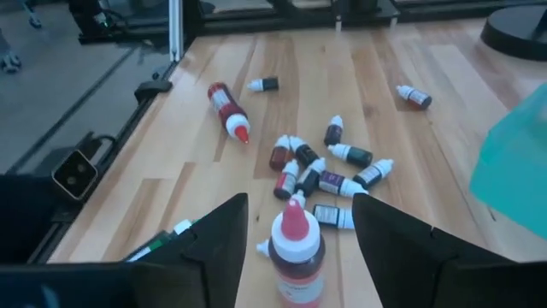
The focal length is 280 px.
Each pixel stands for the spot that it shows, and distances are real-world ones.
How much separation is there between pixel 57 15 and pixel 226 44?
14.857ft

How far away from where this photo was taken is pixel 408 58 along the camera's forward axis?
455 mm

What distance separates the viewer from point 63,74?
246.3 cm

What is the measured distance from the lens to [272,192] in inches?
11.55

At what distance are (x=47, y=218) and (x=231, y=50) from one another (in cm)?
40.6

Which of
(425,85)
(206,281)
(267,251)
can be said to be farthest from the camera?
(425,85)

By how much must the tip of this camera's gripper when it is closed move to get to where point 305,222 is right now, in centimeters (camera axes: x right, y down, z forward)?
(0.6, 1.7, 3.9)

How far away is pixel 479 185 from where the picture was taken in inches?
9.93

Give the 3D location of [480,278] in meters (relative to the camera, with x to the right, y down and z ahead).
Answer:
(0.036, 0.022, 0.048)

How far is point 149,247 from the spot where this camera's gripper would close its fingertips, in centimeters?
16.9

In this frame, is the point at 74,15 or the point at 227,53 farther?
the point at 74,15

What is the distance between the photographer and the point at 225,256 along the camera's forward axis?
7.4cm

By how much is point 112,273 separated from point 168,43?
0.68 meters

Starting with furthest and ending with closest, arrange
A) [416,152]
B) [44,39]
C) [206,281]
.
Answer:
1. [44,39]
2. [416,152]
3. [206,281]

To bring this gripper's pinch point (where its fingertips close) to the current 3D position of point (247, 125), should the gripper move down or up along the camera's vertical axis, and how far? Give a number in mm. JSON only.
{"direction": "up", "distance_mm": 56}

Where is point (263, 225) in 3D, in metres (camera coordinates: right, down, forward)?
(-0.010, 0.067, 0.266)

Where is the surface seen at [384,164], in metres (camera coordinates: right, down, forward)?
(0.112, 0.009, 0.283)

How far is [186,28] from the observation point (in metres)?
0.59

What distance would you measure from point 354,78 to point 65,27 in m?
4.20

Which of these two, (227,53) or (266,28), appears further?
(266,28)

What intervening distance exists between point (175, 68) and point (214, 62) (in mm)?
72

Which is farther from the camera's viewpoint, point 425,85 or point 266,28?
point 266,28

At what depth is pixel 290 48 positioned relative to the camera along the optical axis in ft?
1.73

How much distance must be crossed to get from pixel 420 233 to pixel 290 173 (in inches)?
8.46

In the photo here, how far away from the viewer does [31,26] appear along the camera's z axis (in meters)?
3.49

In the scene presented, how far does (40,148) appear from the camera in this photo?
1733mm

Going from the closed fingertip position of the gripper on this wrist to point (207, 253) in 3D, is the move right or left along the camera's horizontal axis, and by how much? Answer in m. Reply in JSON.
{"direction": "left", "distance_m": 0.026}
